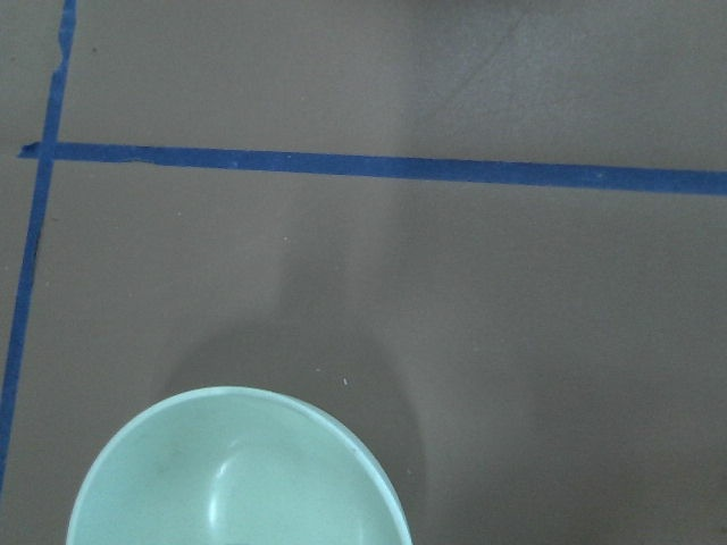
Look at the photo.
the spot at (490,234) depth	231 millimetres.
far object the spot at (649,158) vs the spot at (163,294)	The spot at (163,294).
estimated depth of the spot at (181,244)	263 millimetres.
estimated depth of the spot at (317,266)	247 millimetres.
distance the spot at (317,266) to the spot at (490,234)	80 millimetres.
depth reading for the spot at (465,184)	235 millimetres.
